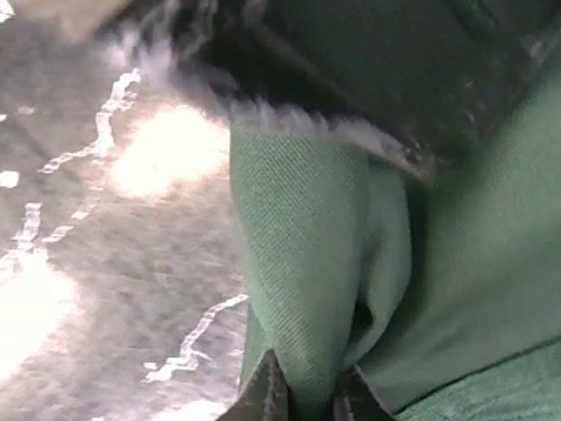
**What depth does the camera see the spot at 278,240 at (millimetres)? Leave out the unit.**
113

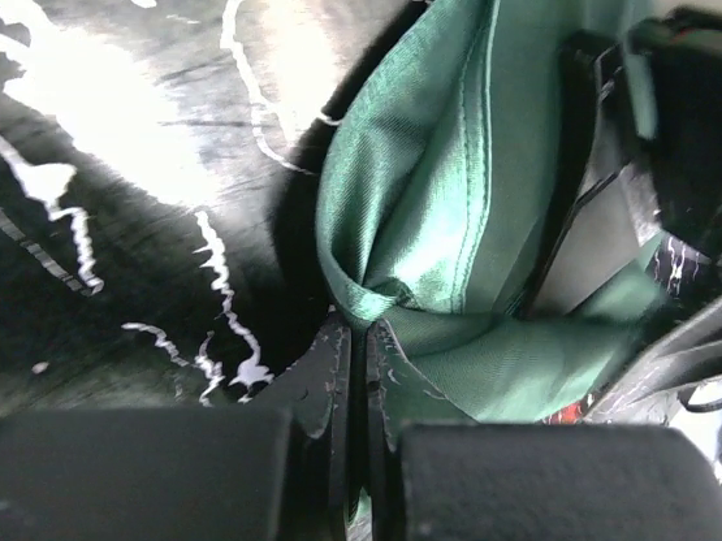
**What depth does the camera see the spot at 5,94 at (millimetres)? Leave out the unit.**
86

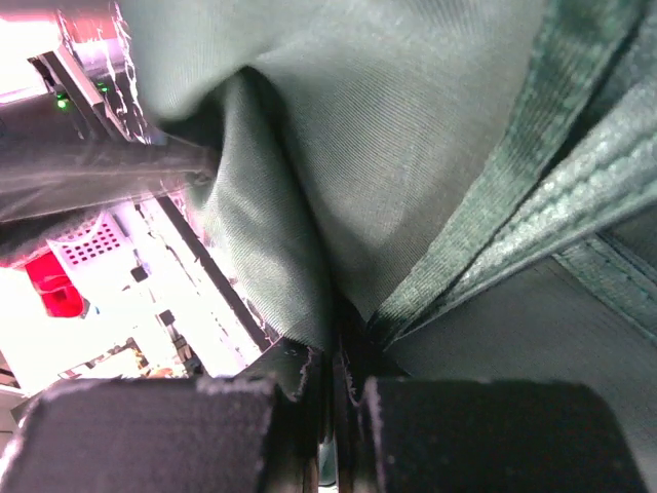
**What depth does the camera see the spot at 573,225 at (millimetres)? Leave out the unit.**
61

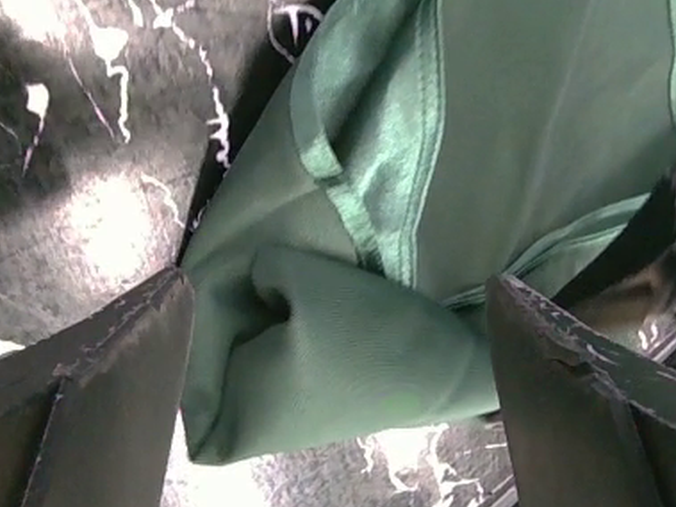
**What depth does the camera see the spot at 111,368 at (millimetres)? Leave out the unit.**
98

